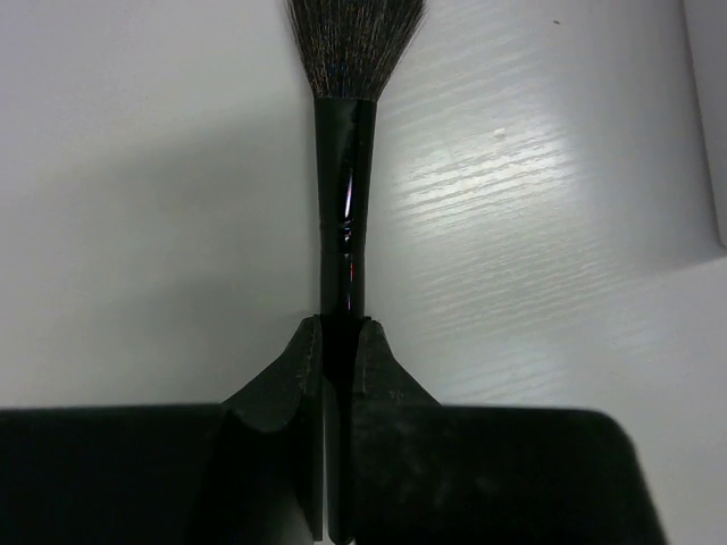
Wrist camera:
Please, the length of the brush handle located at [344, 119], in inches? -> approx. 2.5 inches
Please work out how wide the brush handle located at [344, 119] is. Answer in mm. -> approx. 14 millimetres
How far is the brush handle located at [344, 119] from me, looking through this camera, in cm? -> approx. 12.7 centimetres
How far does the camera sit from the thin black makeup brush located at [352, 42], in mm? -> approx. 126 millimetres
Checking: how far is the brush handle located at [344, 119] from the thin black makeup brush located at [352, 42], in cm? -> approx. 2.2 centimetres
